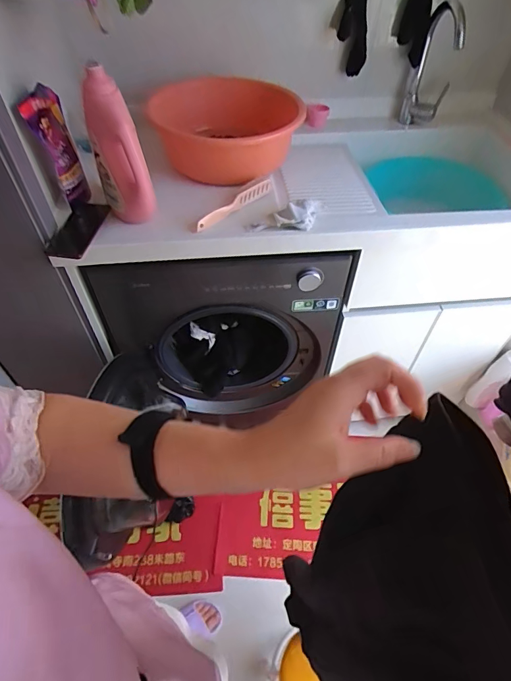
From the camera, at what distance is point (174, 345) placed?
1253 mm

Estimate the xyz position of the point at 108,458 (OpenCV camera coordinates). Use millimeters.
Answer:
(-118, 95, 324)

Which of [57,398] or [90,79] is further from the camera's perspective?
[90,79]

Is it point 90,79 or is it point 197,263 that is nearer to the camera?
point 90,79

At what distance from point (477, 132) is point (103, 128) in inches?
42.21

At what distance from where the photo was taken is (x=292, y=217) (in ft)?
2.732

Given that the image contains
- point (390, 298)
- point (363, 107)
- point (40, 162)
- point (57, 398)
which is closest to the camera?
point (57, 398)

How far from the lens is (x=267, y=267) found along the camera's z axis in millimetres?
882

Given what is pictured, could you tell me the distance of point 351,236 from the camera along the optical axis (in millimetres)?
840

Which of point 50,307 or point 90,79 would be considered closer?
point 90,79

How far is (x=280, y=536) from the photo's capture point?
1.302 metres

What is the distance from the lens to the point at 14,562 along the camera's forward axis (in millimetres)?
250

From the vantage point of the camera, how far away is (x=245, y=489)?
288mm

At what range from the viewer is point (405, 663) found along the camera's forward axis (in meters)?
0.347

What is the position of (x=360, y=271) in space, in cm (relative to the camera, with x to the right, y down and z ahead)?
(25.1, -16.6, 96.3)

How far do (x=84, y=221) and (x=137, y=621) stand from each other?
2.352 feet

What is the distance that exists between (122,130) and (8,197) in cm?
22.5

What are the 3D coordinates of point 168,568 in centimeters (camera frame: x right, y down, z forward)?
(-26.6, 69.9, 124.0)

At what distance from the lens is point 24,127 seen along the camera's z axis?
0.681 m

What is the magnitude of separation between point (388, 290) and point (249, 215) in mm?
416

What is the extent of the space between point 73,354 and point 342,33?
105.0 cm

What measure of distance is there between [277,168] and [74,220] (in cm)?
46.5

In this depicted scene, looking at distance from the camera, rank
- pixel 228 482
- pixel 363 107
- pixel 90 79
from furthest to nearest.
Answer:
pixel 363 107 > pixel 90 79 > pixel 228 482
